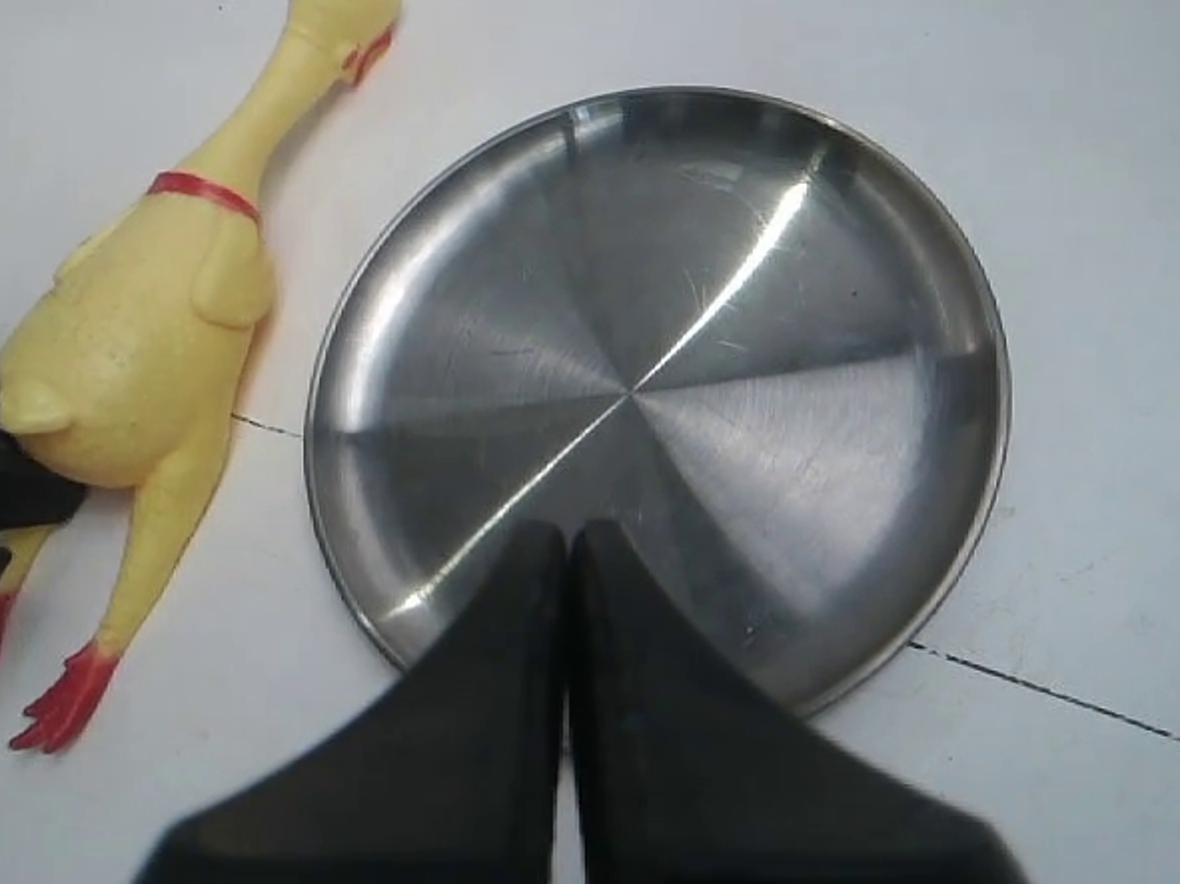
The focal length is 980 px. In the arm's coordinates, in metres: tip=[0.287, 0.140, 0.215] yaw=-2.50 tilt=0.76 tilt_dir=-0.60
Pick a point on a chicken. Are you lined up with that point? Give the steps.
Chicken: at (136, 330)
Spot straight below the gripper: (742, 706)
Gap right in the picture ≈ -0.217 m
Gap up in the picture ≈ 0.134 m
Picture right, in the arm's axes = (cos(yaw), sin(yaw)) = (cos(-2.50), sin(-2.50)) = (-0.801, -0.598)
Picture up, in the arm's axes = (-sin(yaw), cos(yaw)) = (0.598, -0.801)
Move = gap right × picture right + gap up × picture up = -0.217 × (-0.801, -0.598) + 0.134 × (0.598, -0.801) = (0.254, 0.022) m
Goal = tip + move = (0.287, 0.140) + (0.254, 0.022) = (0.541, 0.162) m
Length of the move = √(0.254² + 0.022²) = 0.255 m
Lined up (within 0.02 m)? 0.255 ≥ 0.02, so no
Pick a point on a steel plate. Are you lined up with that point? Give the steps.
Steel plate: at (713, 330)
Spot straight below the gripper: (742, 706)
Gap right in the picture ≈ -0.003 m
Gap up in the picture ≈ 0.141 m
Picture right, in the arm's axes = (cos(yaw), sin(yaw)) = (cos(-2.50), sin(-2.50)) = (-0.801, -0.598)
Picture up, in the arm's axes = (-sin(yaw), cos(yaw)) = (0.598, -0.801)
Move = gap right × picture right + gap up × picture up = -0.003 × (-0.801, -0.598) + 0.141 × (0.598, -0.801) = (0.087, -0.111) m
Goal = tip + move = (0.287, 0.140) + (0.087, -0.111) = (0.374, 0.029) m
Length of the move = √(0.087² + (-0.111)²) = 0.141 m
Lined up (within 0.02 m)? 0.141 ≥ 0.02, so no
